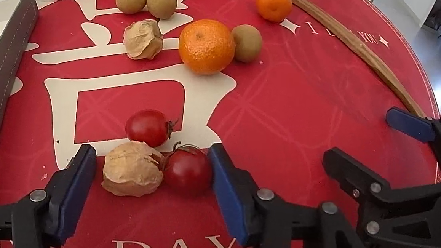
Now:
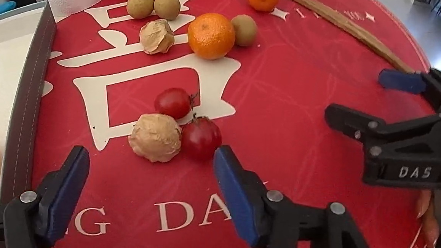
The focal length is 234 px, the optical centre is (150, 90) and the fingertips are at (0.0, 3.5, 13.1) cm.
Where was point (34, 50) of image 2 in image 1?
[4, 42]
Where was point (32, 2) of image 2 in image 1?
out of view
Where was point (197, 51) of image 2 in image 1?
[187, 62]
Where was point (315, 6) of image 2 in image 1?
[330, 22]
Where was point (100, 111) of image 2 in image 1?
[67, 122]
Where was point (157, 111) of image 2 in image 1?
[129, 136]
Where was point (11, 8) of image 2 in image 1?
out of view
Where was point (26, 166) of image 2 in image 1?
out of view
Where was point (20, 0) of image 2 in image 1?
out of view
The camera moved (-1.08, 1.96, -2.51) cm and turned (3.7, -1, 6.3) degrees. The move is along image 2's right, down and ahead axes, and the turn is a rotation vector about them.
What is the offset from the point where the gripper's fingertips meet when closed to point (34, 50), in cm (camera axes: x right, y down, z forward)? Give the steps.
Same point in image 1: (4, 42)
Lens distortion: too large to triangulate
Estimated depth ≈ 16.6 cm
Right of the camera ≈ -9.2 cm
Down from the camera ≈ -3.1 cm
From the fingertips = (right, down, depth) - fingertips = (-9.2, -3.1, 16.6) - (0.0, 3.5, 13.1) = (-9.2, -6.6, 3.5) cm
Would closing now pinch that exact spot? no
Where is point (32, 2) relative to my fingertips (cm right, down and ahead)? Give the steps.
Same point in image 1: out of view, so can't triangulate
Estimated depth ≈ 27.4 cm
Right of the camera ≈ -16.0 cm
Down from the camera ≈ -12.0 cm
From the fingertips = (right, down, depth) - fingertips = (-16.0, -12.0, 27.4) - (0.0, 3.5, 13.1) = (-16.0, -15.5, 14.3) cm
Would closing now pinch that exact spot? no
